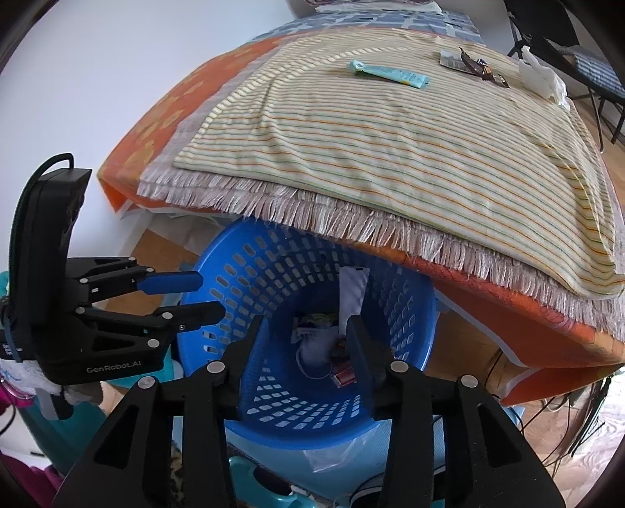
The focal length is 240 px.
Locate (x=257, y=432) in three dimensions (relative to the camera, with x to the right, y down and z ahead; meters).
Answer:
(-0.041, 0.143, 0.158)

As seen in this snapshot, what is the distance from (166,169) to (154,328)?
248mm

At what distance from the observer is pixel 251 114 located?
0.250m

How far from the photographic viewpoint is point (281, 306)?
1.378ft

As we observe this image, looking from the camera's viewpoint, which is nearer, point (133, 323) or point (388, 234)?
point (133, 323)

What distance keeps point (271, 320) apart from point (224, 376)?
1.139 ft

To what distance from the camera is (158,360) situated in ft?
0.329

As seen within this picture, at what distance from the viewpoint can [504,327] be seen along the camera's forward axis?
0.206 m

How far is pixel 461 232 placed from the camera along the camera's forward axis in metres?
0.134

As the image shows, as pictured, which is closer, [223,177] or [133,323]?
[133,323]

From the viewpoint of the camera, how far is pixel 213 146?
25.0 centimetres

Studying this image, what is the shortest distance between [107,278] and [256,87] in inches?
12.67

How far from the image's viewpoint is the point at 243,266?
310 mm

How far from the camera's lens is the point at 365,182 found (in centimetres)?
16.7

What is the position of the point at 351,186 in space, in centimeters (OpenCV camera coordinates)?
(3.3, -5.4, 16.9)

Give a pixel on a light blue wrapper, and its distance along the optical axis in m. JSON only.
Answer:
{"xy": [391, 74], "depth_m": 0.212}

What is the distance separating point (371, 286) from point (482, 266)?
0.230m

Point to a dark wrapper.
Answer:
[477,68]

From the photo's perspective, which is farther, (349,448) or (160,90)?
(160,90)
